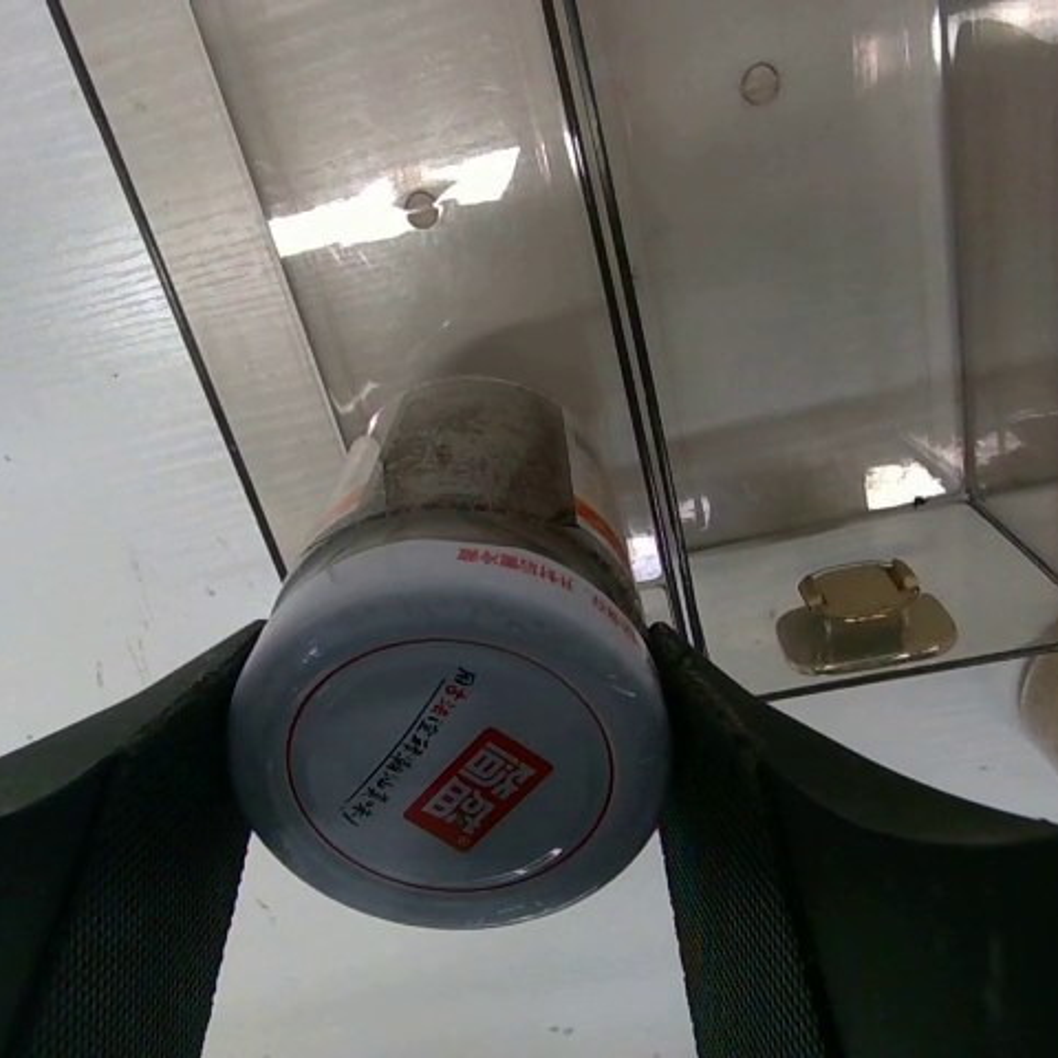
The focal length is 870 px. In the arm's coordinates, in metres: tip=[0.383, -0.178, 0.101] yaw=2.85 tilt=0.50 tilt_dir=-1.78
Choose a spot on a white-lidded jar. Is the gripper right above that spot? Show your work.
White-lidded jar: at (450, 739)
Going straight down, the gripper lands at: (456, 633)
Offset right in the image ≈ 0.002 m
Offset up in the image ≈ 0.007 m (measured parallel to the ground, though from here the point appears below the landing spot)
Image right, in the arm's axes = (cos(yaw), sin(yaw)) = (cos(2.85), sin(2.85)) = (-0.958, 0.287)
Image up, in the arm's axes = (-sin(yaw), cos(yaw)) = (-0.287, -0.958)
Move = offset right × image right + offset up × image up = 0.002 × (-0.958, 0.287) + 0.007 × (-0.287, -0.958) = (-0.004, -0.006) m
Goal = tip + move = (0.383, -0.178) + (-0.004, -0.006) = (0.379, -0.184) m
Distance to move = √((-0.004)² + (-0.006)²) = 0.007 m
Lined up (within 0.02 m)? 0.007 < 0.02, so yes
